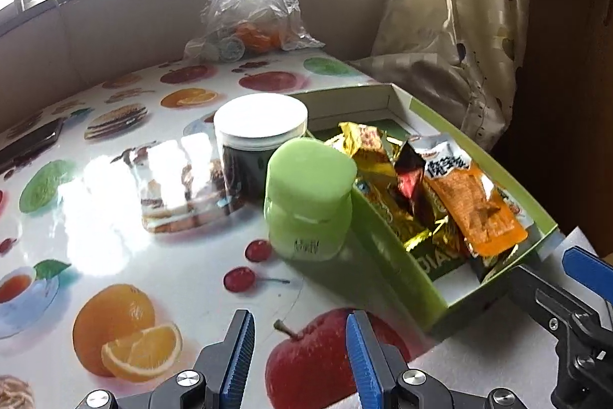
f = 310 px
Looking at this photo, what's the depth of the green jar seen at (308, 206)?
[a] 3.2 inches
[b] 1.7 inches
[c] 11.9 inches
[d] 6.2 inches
[d] 6.2 inches

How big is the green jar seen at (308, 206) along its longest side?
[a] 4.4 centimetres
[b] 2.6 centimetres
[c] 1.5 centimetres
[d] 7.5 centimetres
[d] 7.5 centimetres

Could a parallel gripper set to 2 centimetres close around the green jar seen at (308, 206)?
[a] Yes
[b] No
[b] No

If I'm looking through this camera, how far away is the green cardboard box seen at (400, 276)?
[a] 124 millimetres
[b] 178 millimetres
[b] 178 millimetres

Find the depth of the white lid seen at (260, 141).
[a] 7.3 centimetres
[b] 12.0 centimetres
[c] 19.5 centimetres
[c] 19.5 centimetres

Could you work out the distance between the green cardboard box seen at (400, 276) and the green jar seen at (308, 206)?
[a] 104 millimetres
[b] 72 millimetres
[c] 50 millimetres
[b] 72 millimetres

